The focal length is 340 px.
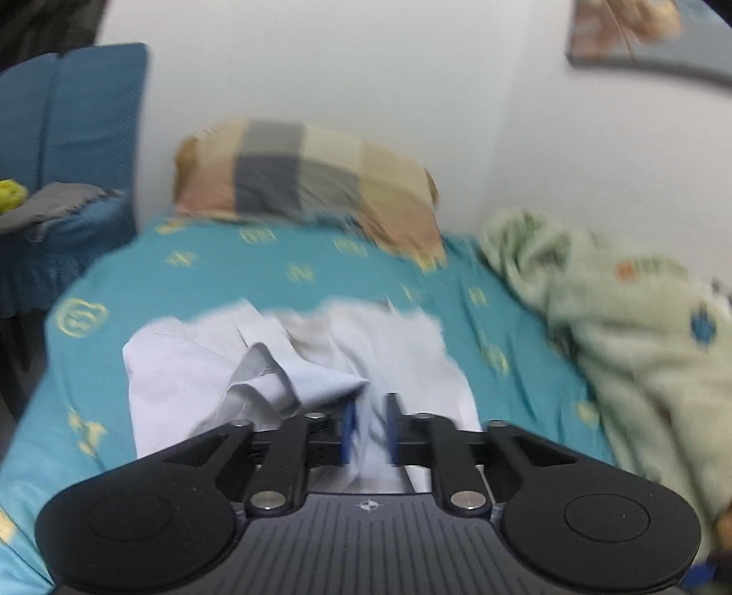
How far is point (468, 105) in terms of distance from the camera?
105.4 cm

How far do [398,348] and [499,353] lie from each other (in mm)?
231

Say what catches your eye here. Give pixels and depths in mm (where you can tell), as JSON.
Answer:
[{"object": "white wall", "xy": [320, 69], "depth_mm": 870}, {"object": "white garment", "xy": [320, 361]}]

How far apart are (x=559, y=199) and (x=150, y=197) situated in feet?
4.393

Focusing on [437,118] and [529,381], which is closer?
[529,381]

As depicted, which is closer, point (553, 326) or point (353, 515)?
point (353, 515)

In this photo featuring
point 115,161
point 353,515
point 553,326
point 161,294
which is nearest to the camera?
point 353,515

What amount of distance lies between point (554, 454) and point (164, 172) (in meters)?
1.208

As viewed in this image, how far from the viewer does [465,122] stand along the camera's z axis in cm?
108.7

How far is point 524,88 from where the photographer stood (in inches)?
38.77

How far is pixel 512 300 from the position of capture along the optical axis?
0.689 metres

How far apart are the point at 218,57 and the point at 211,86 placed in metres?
0.104

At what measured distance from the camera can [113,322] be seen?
12.73 inches

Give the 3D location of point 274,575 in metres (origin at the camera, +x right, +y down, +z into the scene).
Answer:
(-0.016, 0.042, 0.044)

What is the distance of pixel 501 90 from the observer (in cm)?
104.5

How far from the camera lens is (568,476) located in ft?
0.214

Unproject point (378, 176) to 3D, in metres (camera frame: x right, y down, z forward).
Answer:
(0.025, -0.399, 0.892)

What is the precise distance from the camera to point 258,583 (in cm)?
4.1
